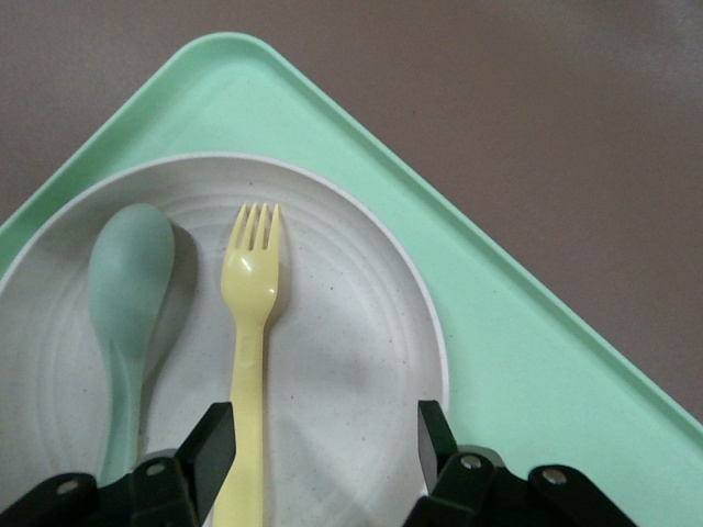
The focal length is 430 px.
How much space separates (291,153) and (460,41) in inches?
4.22

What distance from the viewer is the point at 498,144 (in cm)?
21.5

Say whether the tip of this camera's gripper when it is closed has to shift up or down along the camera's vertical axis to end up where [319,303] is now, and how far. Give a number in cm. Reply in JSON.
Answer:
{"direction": "up", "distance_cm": 4.2}

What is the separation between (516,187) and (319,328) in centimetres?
12.0

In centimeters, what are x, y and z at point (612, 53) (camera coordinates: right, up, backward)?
(13.5, 11.1, -21.9)

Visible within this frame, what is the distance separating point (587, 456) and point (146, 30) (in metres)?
0.307

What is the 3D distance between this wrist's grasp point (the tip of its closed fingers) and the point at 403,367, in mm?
47

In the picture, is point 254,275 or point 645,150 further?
point 645,150

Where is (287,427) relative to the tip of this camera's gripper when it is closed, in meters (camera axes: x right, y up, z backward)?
(-0.020, -0.015, -0.031)

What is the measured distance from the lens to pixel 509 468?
0.194 meters

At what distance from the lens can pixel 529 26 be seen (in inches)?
8.72

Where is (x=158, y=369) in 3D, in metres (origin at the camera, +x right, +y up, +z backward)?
(-0.089, -0.047, -0.192)

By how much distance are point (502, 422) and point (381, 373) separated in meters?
0.060

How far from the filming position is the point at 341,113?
7.94 inches

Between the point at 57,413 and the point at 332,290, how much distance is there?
5.21 inches

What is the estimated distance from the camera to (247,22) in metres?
0.225

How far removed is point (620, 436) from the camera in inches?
7.67

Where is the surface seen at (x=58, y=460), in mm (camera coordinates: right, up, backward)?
(-129, -85, -183)

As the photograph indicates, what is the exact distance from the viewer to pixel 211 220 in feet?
0.637

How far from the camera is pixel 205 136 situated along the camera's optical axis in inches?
8.39

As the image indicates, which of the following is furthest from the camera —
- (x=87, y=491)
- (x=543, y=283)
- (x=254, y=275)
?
(x=543, y=283)

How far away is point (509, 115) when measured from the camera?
0.216 meters

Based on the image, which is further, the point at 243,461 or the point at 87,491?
the point at 243,461

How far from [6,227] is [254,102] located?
13.1 centimetres

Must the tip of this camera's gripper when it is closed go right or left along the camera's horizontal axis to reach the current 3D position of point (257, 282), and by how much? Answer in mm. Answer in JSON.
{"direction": "left", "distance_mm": 31}

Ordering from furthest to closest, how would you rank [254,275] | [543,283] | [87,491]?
[543,283] → [254,275] → [87,491]
